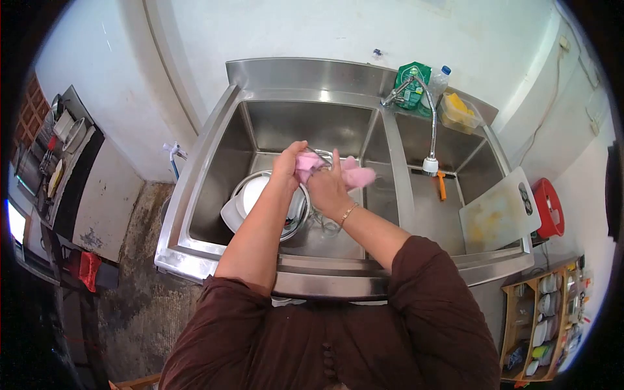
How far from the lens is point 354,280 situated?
68.8 centimetres

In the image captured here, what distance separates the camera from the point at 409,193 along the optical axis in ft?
1.537

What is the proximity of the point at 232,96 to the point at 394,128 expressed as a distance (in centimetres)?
57.6

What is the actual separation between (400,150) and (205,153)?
1.831 feet

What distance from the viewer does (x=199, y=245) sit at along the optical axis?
40.2 centimetres

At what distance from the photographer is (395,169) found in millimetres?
507

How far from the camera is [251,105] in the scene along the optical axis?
31.45 inches

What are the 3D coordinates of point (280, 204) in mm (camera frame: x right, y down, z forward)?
(-67, 25, 377)

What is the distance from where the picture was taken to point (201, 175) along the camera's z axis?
472 mm

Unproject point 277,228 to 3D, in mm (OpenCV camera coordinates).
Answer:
(-70, 67, 357)

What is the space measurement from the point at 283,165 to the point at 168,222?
321 millimetres

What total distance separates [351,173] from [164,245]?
0.484m

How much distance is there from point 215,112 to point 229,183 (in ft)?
0.853

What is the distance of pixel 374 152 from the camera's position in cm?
84.1

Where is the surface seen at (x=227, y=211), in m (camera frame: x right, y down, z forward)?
(-0.277, 0.063, 0.586)

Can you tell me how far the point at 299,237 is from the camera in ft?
2.417

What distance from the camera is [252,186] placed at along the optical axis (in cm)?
60.7
